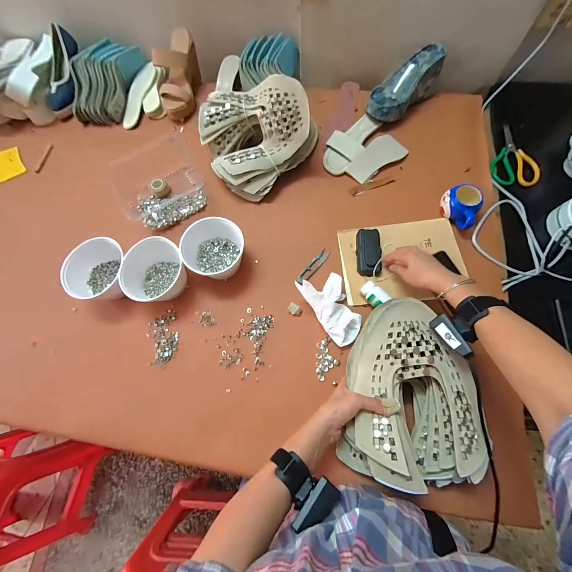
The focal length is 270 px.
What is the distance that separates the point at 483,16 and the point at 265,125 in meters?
0.68

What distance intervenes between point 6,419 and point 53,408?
0.07 metres

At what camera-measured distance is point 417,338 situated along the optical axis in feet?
1.42

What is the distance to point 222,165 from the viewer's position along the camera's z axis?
624mm

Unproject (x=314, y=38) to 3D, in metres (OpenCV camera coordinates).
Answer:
(0.094, -0.829, 0.900)

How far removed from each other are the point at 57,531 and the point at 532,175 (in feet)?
6.38

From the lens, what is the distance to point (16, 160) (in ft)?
2.49

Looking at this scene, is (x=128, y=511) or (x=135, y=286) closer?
(x=135, y=286)

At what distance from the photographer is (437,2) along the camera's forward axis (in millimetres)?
754

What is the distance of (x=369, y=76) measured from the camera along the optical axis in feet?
3.12

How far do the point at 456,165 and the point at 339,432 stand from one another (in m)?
0.70

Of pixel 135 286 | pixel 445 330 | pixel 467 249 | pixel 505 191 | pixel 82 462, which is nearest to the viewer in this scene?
pixel 445 330

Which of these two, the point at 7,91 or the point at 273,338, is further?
the point at 7,91

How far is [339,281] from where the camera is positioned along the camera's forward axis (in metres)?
0.55

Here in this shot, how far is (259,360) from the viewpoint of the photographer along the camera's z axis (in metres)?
0.54

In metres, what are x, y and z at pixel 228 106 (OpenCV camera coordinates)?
(-0.133, -0.417, 0.625)

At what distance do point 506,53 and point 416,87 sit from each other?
0.28 meters

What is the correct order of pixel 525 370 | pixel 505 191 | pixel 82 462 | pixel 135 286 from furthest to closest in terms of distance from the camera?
pixel 82 462 → pixel 505 191 → pixel 135 286 → pixel 525 370

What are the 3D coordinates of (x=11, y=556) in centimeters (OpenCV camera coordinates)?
(-89.0, 87.9, 87.6)

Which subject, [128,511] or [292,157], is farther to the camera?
[128,511]

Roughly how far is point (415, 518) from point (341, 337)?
0.28m

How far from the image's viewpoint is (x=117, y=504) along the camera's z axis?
1.17 metres

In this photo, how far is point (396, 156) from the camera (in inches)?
27.50
